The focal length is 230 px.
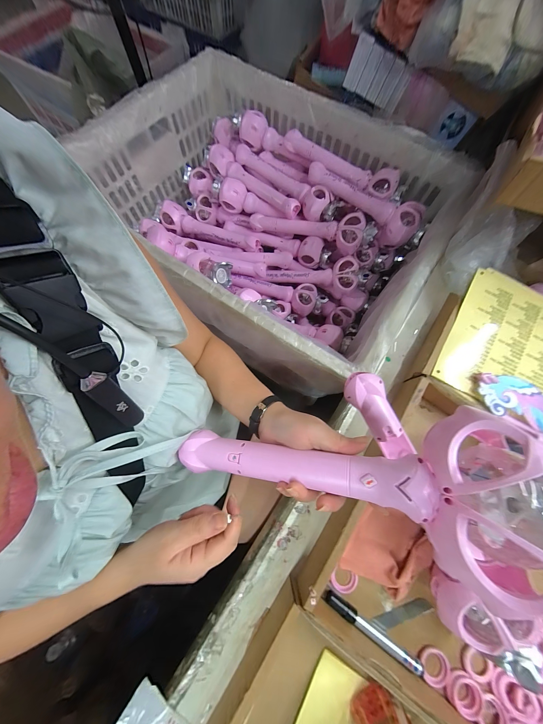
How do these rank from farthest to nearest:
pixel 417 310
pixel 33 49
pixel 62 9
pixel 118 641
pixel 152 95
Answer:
1. pixel 33 49
2. pixel 62 9
3. pixel 118 641
4. pixel 152 95
5. pixel 417 310

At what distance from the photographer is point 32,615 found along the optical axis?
0.747 feet

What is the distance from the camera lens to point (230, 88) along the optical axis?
65.6 cm

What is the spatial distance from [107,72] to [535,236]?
149.0cm

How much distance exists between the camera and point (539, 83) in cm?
45.2

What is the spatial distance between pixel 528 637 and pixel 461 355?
1.090ft

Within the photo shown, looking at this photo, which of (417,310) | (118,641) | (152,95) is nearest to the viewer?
(417,310)

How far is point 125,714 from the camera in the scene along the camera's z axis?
0.913 ft

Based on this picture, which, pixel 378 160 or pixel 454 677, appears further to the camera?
pixel 378 160

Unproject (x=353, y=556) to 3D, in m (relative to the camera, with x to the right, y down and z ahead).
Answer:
(0.115, 0.272, 0.319)

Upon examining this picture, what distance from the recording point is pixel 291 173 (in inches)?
27.47

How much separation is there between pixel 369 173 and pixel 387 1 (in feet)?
0.853

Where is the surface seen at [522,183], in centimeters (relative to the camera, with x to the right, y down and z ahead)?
(34.6, -24.7, 31.5)

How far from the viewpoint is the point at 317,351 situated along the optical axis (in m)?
0.383

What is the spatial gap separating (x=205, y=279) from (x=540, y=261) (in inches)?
23.93

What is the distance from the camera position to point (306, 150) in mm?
624

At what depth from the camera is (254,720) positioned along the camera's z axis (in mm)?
273

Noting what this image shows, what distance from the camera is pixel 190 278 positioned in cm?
41.6

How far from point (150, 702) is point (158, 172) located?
3.531 ft

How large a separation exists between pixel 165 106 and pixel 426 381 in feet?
2.953

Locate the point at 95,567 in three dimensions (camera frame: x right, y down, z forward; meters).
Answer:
(-0.169, 0.198, 0.220)

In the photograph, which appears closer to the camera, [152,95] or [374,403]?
[374,403]

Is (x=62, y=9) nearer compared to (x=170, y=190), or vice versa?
(x=170, y=190)
